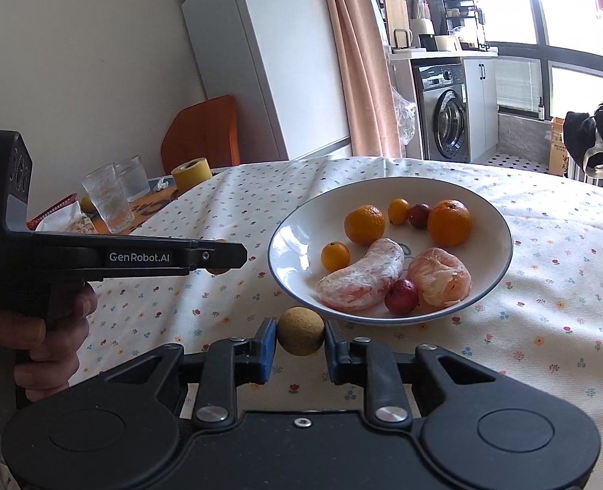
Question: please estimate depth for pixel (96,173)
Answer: 46.2 centimeters or so.

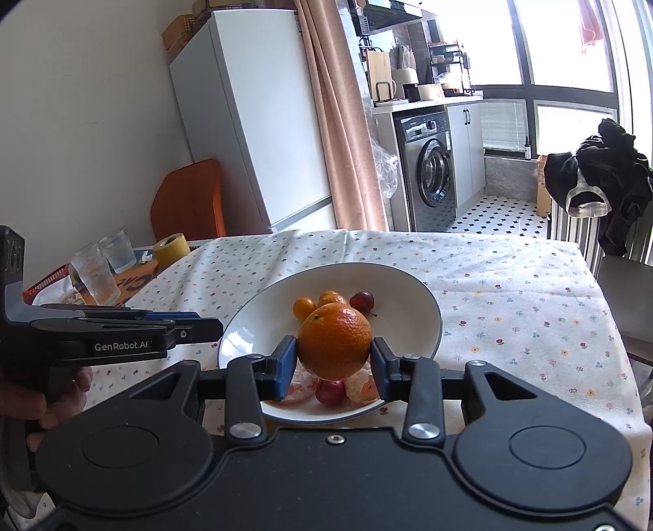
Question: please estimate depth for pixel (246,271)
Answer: 48.1 centimeters or so.

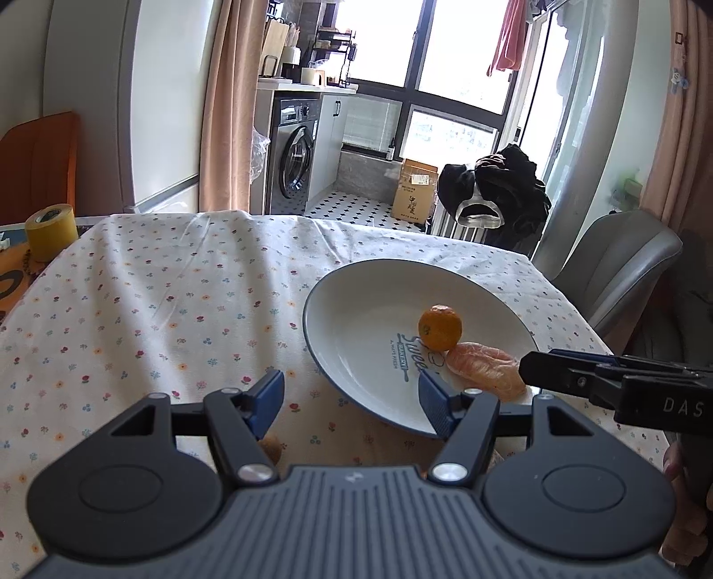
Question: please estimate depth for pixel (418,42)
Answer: 201.7 centimeters or so.

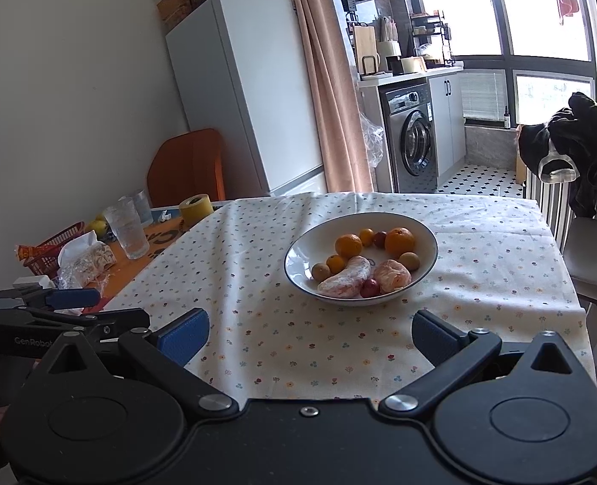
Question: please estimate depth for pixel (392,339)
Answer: 31.8 centimeters or so.

